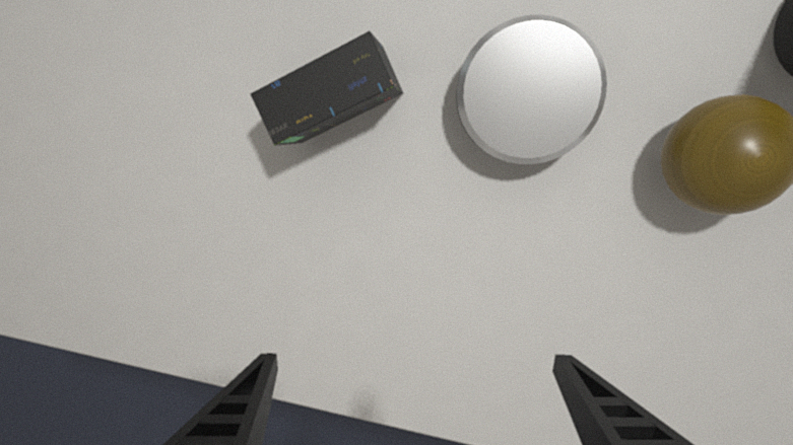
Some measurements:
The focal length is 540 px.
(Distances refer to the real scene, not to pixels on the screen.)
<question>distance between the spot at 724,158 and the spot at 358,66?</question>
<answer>About 197 mm</answer>
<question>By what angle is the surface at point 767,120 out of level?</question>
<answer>About 36°</answer>
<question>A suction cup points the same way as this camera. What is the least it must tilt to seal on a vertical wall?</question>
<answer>About 79°</answer>
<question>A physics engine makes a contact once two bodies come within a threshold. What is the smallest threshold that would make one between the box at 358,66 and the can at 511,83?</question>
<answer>About 34 mm</answer>
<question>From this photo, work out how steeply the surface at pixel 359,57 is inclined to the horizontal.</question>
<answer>About 0°</answer>
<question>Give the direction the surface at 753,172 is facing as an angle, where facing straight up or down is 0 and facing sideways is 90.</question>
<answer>About 11°</answer>
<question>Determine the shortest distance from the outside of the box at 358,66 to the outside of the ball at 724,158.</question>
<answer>About 157 mm</answer>
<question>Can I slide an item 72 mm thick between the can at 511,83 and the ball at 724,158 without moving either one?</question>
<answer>No</answer>
